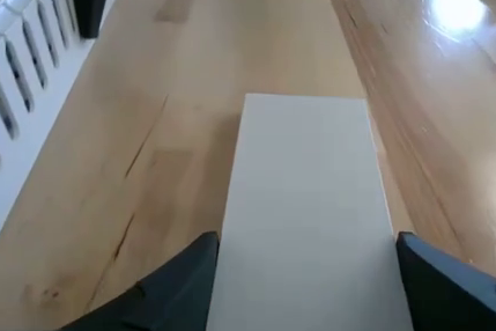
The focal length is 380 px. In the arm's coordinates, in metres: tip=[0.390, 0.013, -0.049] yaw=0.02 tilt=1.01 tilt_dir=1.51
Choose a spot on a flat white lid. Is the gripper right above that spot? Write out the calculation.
Flat white lid: at (305, 217)
Where the gripper would land: (318, 257)
Offset right in the picture ≈ -0.005 m
Offset up in the picture ≈ 0.007 m
Picture right, in the arm's axes = (cos(yaw), sin(yaw)) = (cos(0.02), sin(0.02)) = (1.000, 0.020)
Picture up, in the arm's axes = (-sin(yaw), cos(yaw)) = (-0.020, 1.000)
Move = offset right * picture right + offset up * picture up = -0.005 * (1.000, 0.020) + 0.007 * (-0.020, 1.000) = (-0.005, 0.007) m
Goal = tip + move = (0.390, 0.013) + (-0.005, 0.007) = (0.385, 0.020) m
Distance to move = sqrt((-0.005)^2 + 0.007^2) = 0.009 m
Lined up (within 0.02 m)? 0.009 < 0.02, so yes
